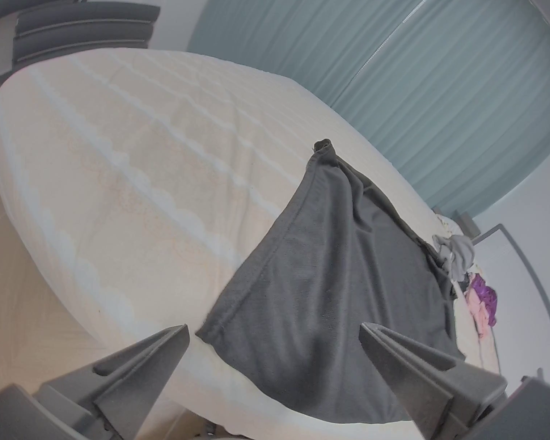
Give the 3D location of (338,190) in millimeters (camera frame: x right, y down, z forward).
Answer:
(97, -46, 277)

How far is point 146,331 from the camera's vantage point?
0.267ft

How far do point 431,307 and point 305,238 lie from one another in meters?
0.307

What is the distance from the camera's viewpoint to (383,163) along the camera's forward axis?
903mm

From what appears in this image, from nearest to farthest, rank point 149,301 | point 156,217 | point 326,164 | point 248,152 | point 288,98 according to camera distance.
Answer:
point 149,301
point 156,217
point 248,152
point 326,164
point 288,98

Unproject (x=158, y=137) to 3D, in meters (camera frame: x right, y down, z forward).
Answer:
(-0.118, -0.086, 0.165)

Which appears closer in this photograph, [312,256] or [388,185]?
[312,256]

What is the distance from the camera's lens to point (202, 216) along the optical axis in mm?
142

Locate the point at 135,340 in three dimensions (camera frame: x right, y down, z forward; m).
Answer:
(-0.078, 0.065, 0.076)

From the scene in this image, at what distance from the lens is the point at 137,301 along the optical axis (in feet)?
0.286

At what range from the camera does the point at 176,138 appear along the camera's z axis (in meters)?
0.177

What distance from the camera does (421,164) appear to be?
4.326 feet

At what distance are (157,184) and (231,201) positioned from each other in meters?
0.064

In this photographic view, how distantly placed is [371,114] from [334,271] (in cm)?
162.3

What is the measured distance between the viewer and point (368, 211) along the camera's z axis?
315mm

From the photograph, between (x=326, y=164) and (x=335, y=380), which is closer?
(x=335, y=380)

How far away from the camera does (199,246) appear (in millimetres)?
127

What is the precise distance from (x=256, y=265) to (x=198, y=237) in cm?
4.7

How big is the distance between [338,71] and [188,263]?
1.730m

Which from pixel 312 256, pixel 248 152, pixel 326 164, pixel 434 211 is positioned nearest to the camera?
pixel 312 256

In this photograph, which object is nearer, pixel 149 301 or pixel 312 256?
pixel 149 301

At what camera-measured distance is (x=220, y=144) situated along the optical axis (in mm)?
208

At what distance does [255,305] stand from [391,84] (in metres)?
1.743
